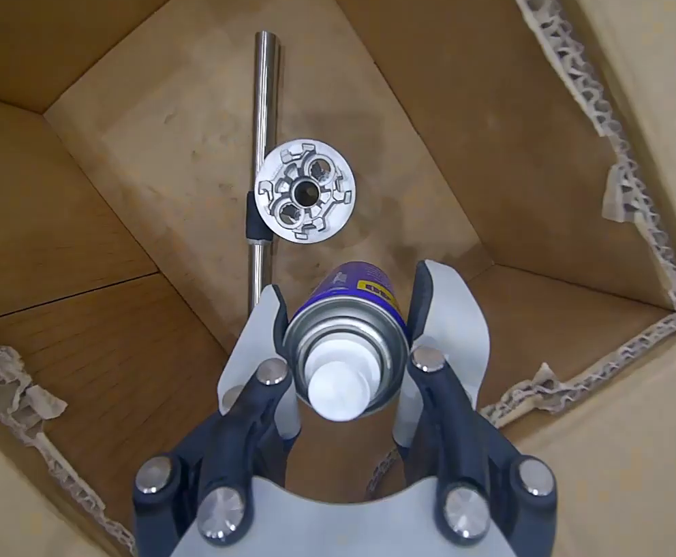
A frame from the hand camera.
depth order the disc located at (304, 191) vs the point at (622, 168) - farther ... disc located at (304, 191)
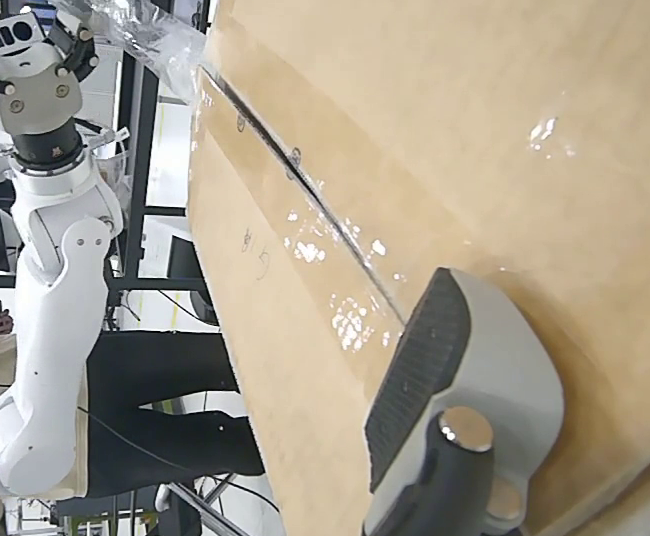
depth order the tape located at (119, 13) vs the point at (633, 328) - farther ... tape located at (119, 13)
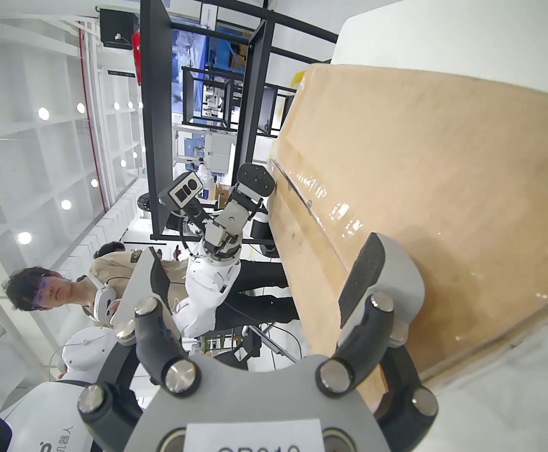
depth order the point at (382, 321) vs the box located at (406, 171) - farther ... box located at (406, 171)
